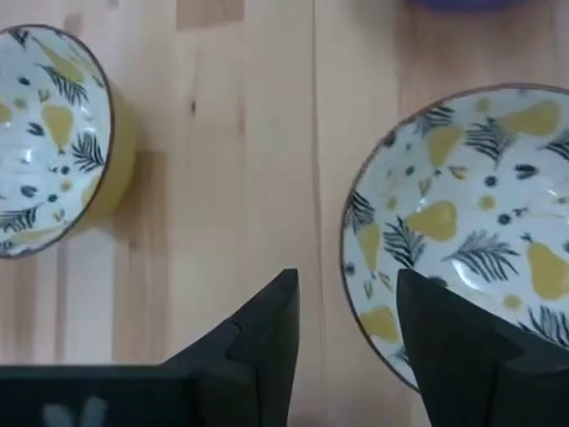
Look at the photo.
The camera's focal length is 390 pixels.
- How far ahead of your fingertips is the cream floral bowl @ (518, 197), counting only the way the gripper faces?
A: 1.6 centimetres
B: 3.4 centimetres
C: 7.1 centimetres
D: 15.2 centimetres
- C: 7.1 centimetres
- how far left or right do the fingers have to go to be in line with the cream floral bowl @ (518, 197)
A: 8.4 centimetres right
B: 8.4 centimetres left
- A: 8.4 centimetres right
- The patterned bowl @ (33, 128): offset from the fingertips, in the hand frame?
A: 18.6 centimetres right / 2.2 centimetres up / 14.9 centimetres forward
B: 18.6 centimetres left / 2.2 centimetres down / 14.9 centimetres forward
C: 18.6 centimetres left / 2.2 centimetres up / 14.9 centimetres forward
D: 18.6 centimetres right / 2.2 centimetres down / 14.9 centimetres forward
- C: 18.6 centimetres left / 2.2 centimetres up / 14.9 centimetres forward
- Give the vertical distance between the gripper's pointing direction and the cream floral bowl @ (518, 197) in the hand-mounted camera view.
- 0.2 centimetres up
